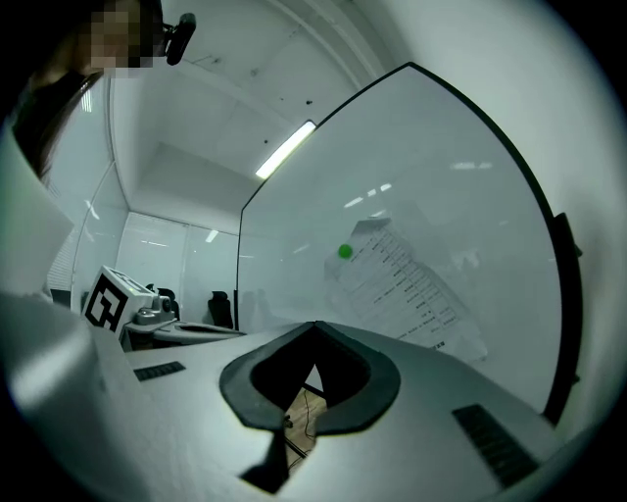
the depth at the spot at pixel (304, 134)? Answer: 157.1 centimetres.
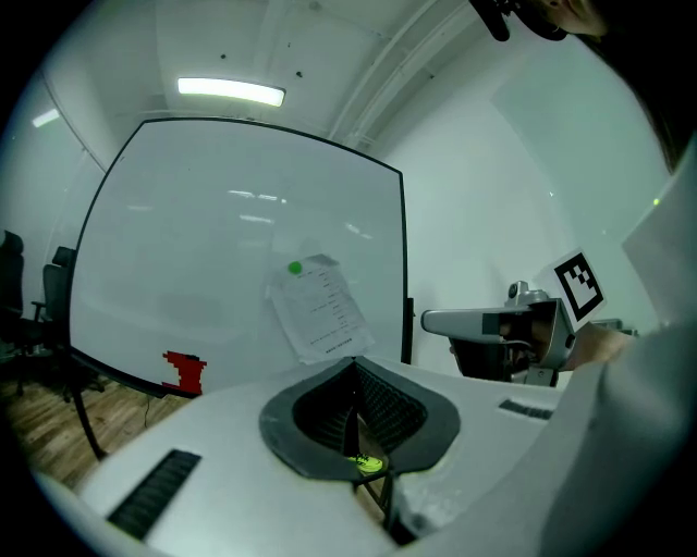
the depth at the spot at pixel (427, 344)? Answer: 95.1 centimetres.
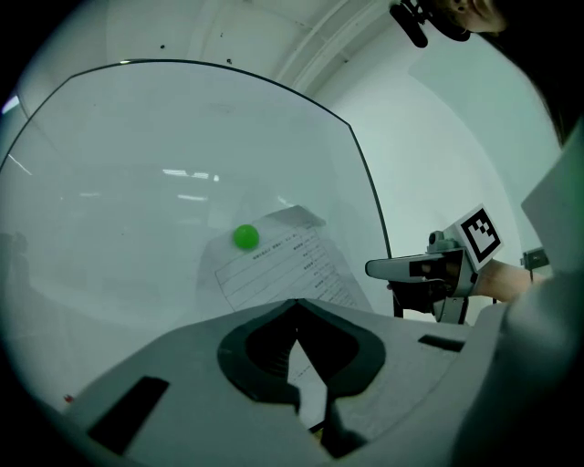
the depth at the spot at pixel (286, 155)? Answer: 24.7 centimetres.
